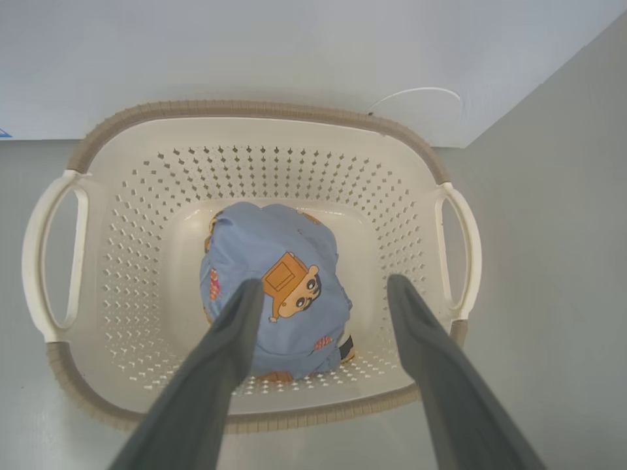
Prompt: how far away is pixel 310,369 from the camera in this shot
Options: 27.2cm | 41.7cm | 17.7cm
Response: 27.2cm

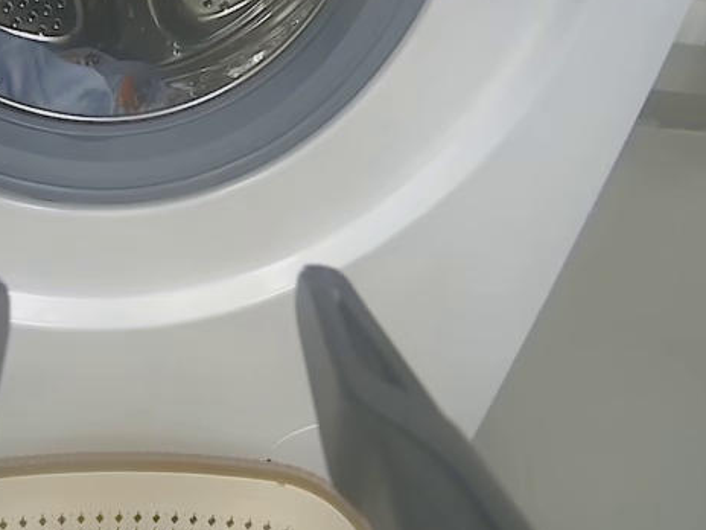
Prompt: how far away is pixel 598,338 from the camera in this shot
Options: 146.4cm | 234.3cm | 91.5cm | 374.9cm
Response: 91.5cm

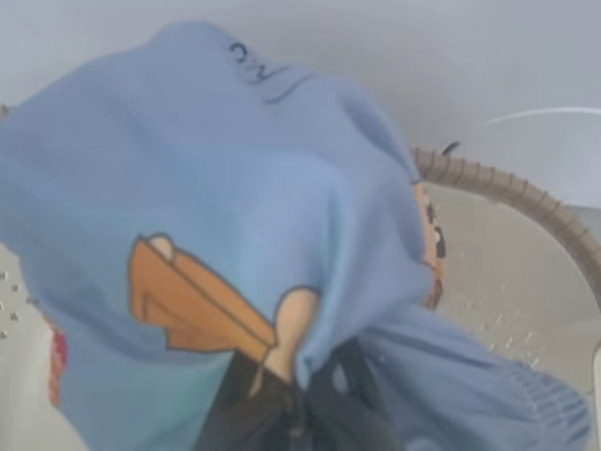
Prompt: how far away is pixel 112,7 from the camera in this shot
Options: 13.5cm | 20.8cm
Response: 20.8cm

